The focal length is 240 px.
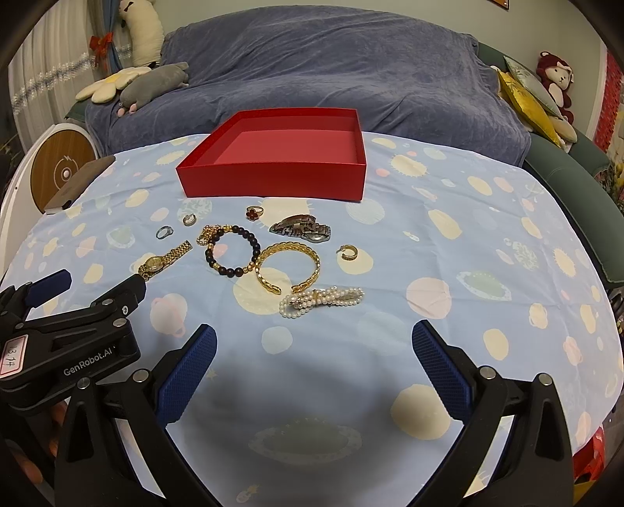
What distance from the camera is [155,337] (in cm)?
16.7

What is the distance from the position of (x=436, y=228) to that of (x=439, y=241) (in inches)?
0.85

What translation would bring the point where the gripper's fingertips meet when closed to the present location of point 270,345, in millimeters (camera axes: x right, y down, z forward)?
(-33, 33, 42)

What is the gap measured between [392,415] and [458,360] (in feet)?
0.316

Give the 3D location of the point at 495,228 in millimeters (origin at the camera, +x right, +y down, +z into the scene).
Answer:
(254, -34, 261)

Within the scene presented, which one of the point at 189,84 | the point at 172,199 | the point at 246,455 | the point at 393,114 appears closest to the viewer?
the point at 246,455

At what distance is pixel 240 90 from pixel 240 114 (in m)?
0.548

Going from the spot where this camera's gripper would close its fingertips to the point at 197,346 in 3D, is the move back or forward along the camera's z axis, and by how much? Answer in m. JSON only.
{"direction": "back", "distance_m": 0.042}

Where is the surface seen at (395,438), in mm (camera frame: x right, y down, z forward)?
(57, 128, 122)

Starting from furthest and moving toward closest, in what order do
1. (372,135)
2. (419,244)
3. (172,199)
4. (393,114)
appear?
1. (393,114)
2. (372,135)
3. (172,199)
4. (419,244)

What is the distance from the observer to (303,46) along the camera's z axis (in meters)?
0.880

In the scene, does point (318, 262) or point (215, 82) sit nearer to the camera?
point (318, 262)

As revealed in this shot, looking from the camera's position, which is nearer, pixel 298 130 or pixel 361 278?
pixel 361 278

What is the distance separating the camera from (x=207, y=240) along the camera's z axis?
24.4cm

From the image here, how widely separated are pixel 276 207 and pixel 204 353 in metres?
0.210

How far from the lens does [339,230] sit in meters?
0.254

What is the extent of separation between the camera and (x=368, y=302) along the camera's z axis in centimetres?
19.6

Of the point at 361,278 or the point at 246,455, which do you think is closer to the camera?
the point at 246,455

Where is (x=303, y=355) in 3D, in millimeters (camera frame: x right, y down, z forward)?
(-7, 76, 167)

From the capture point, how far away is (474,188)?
323 millimetres

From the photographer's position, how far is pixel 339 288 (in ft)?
0.677

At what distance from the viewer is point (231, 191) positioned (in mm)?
286

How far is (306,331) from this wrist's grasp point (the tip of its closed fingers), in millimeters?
56

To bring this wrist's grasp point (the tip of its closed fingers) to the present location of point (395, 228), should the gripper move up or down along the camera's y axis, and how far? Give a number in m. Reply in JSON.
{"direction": "up", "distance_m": 0.064}

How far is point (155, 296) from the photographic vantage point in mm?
195

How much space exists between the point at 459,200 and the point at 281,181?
0.252m

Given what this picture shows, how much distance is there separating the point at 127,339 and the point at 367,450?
0.516 ft
